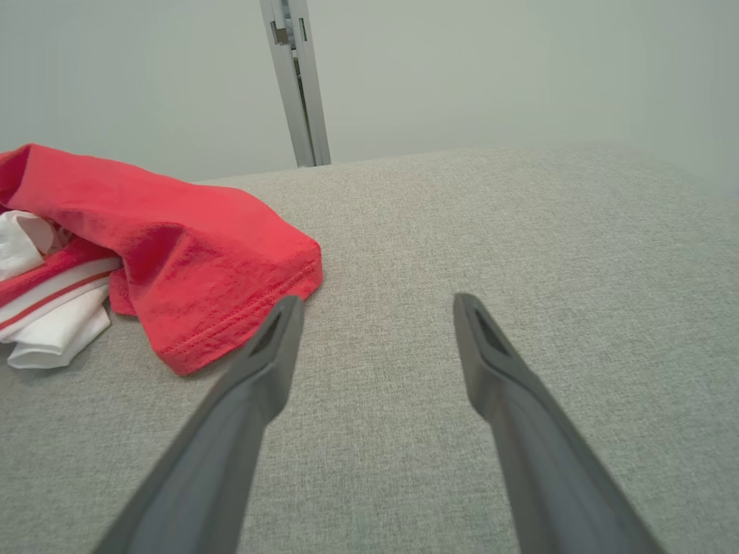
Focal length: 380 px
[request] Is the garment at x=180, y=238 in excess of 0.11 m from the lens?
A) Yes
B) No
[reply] A) Yes
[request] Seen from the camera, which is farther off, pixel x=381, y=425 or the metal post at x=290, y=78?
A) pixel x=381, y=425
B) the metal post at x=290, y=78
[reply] B) the metal post at x=290, y=78
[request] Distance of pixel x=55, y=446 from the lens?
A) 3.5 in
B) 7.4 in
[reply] B) 7.4 in
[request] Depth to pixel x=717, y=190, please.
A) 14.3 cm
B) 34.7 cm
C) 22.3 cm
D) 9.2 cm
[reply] B) 34.7 cm
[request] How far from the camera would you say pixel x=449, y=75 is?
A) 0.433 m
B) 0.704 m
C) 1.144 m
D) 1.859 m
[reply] B) 0.704 m
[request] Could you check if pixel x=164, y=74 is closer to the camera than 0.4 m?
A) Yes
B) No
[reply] B) No
